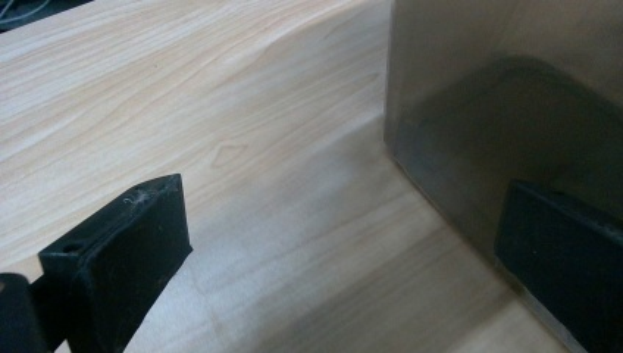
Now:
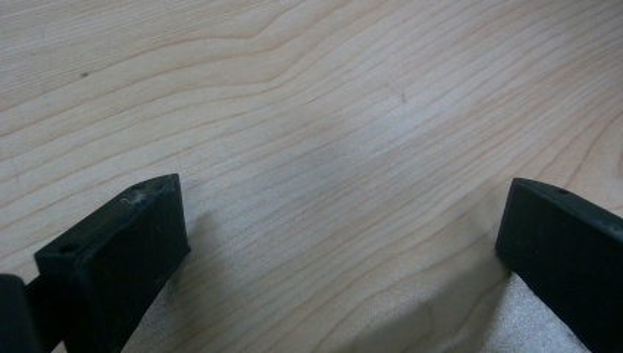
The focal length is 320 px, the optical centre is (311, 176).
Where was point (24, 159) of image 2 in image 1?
out of view
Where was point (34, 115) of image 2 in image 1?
out of view
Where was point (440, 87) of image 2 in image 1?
out of view
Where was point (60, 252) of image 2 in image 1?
on the gripper
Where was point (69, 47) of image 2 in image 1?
out of view
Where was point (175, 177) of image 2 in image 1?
on the gripper
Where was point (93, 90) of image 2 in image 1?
out of view
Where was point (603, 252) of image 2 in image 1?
on the gripper
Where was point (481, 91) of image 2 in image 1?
out of view
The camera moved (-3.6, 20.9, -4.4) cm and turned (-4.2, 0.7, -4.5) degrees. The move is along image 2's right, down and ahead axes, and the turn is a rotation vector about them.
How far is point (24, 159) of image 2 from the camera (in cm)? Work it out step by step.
In image 1: out of view, so can't triangulate
Estimated depth ≈ 10.8 cm
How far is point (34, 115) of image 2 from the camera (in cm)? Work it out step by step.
In image 1: out of view, so can't triangulate
Estimated depth ≈ 11.5 cm
